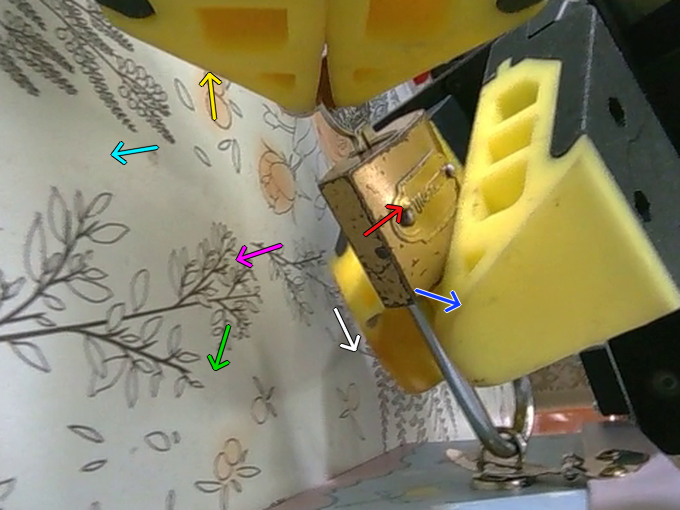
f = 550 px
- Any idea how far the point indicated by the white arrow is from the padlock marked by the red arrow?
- 8.2 cm
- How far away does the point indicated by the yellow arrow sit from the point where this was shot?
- 12.0 cm
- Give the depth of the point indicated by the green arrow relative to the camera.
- 10.1 cm
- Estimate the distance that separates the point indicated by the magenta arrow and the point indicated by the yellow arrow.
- 4.0 cm
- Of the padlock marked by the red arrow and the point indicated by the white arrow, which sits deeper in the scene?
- the point indicated by the white arrow
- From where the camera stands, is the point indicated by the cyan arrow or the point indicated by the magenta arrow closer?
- the point indicated by the cyan arrow
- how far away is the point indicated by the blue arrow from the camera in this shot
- 9.0 cm
